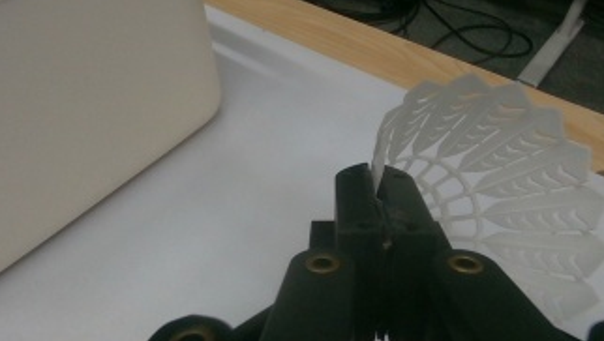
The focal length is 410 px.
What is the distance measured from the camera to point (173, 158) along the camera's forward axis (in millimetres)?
313

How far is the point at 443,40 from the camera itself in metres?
1.46

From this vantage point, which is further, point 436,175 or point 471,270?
point 436,175

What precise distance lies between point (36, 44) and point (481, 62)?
141.6 centimetres

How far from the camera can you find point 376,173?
4.63 inches

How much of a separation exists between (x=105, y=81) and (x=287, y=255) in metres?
0.15

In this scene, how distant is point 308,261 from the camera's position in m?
0.07

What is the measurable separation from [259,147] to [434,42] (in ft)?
4.34

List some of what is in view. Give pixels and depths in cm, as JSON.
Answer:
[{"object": "white shuttlecock", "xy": [496, 186], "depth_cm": 15.3}]

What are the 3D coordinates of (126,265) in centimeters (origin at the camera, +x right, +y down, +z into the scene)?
(-10.8, 5.9, 25.9)

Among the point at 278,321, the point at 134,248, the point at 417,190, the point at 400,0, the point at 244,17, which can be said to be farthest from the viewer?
the point at 400,0

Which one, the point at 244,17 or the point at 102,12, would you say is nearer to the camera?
the point at 102,12

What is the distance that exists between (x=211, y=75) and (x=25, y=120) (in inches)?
4.86

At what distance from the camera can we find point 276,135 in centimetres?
32.3

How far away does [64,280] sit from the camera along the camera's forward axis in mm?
255

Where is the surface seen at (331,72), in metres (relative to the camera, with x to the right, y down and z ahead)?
(0.027, -0.089, 0.371)

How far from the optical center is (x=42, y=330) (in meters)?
0.24

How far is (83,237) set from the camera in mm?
273
